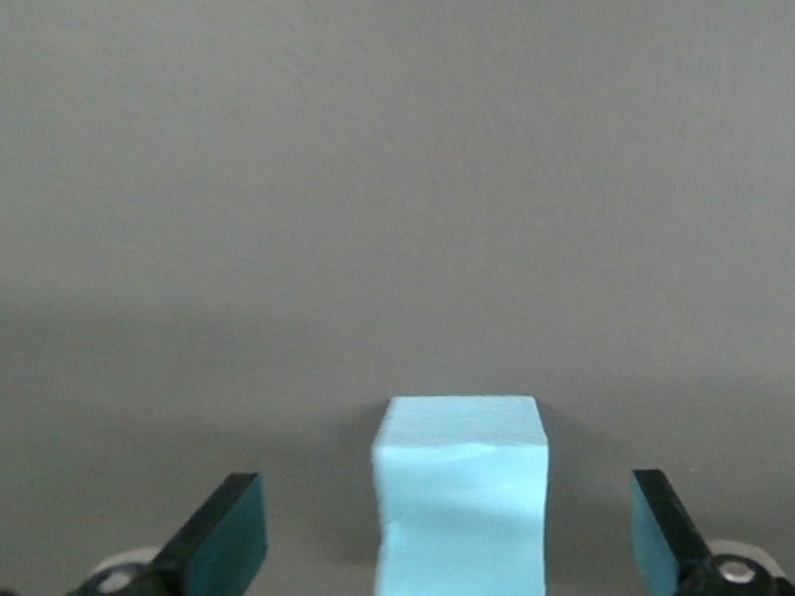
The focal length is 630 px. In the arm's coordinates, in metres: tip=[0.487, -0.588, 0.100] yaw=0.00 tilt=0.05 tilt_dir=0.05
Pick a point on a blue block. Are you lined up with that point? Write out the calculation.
Blue block: pixel (460, 502)
Spot straight below the gripper: (453, 433)
Offset right in the image ≈ 0.002 m
Offset up in the image ≈ -0.023 m
Image right, in the arm's axes = (cos(yaw), sin(yaw)) = (cos(0.00), sin(0.00)) = (1.000, 0.000)
Image up, in the arm's axes = (-sin(yaw), cos(yaw)) = (0.000, 1.000)
Move = offset right × image right + offset up × image up = 0.002 × (1.000, 0.000) + (-0.023) × (0.000, 1.000) = (0.002, -0.023) m
New position = tip + move = (0.487, -0.588) + (0.002, -0.023) = (0.489, -0.611) m
Distance to move = √(0.002² + (-0.023)²) = 0.023 m
Lined up (within 0.02 m)? 0.023 ≥ 0.02, so no
